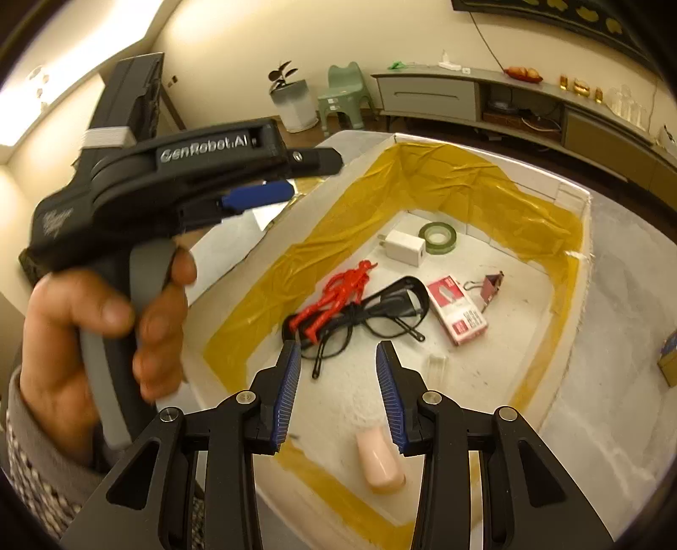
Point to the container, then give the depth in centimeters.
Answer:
(236, 270), 19.0 centimeters

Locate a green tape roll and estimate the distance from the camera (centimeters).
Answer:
[437, 237], 29.4 centimeters

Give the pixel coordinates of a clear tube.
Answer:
(437, 366)

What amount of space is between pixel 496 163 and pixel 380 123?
1.789 meters

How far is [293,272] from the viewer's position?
0.235m

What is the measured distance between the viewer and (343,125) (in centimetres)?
171.9

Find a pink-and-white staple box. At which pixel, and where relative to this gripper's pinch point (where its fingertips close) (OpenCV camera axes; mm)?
[456, 308], offset (111, -10, 91)

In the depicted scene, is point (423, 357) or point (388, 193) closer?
point (423, 357)

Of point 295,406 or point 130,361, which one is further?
point 295,406

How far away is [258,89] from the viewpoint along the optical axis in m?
2.151

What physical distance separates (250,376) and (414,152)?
293mm

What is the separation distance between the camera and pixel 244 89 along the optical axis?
2.243m

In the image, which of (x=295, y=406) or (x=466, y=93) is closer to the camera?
(x=295, y=406)

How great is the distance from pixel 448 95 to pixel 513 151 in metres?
0.486

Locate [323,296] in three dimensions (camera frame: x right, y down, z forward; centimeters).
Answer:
(-1.1, 1.6, 25.8)

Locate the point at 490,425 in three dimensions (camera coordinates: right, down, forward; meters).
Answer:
(0.049, 0.046, 0.062)

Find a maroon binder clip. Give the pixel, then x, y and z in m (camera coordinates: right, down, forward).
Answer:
[491, 285], at (0.149, 0.005, 0.218)

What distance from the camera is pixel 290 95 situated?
66.94 inches

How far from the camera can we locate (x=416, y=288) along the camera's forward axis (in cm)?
24.1

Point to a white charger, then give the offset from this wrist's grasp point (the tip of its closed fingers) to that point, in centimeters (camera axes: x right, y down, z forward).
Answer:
[404,246], offset (7.4, -7.3, 14.3)

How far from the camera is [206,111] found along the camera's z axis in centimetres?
297.8

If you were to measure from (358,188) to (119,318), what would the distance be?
0.229 m

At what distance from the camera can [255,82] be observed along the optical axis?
6.806ft
